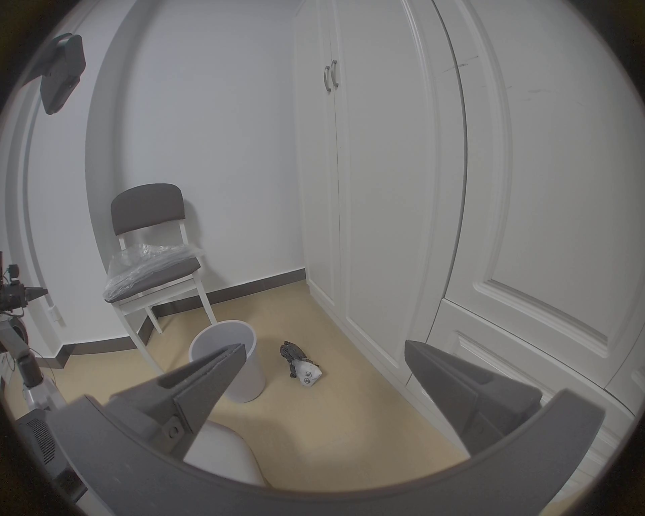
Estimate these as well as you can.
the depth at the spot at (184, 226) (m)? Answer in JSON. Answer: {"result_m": 0.838}
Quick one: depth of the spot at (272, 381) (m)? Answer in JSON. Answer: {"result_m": 0.575}
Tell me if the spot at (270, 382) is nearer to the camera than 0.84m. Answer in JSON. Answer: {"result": true}
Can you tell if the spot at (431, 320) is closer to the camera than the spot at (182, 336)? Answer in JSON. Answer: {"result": true}
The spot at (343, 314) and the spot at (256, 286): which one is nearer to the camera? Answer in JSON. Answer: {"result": "spot at (343, 314)"}
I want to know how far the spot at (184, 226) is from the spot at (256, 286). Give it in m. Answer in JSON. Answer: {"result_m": 0.613}
